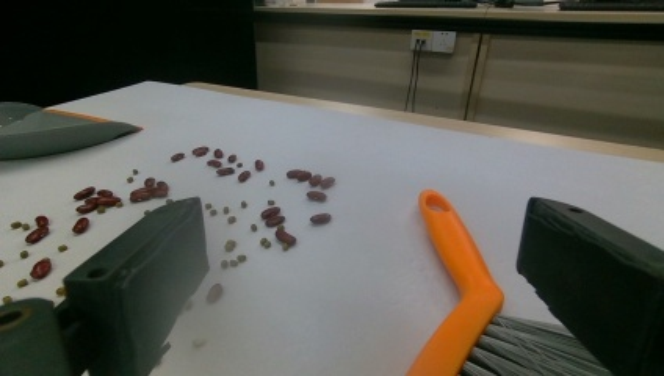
Checking: how far is the brush @ (462, 274) from my camera right now?
Options: 2.2 in | 7.5 in | 4.1 in
7.5 in
depth of the surface at (486, 256)
Options: 5.4 in | 8.5 in
8.5 in
Need to know the nearer one: the surface at (447, 361) or the surface at (168, 284).
Options: the surface at (168, 284) | the surface at (447, 361)
the surface at (168, 284)
If you measured from the camera, would the surface at (157, 314) or the surface at (43, 41) be closer?
Options: the surface at (43, 41) | the surface at (157, 314)
the surface at (157, 314)
What's the distance from my viewpoint to the surface at (522, 33)?
Options: 37.7 in | 22.1 in
37.7 in
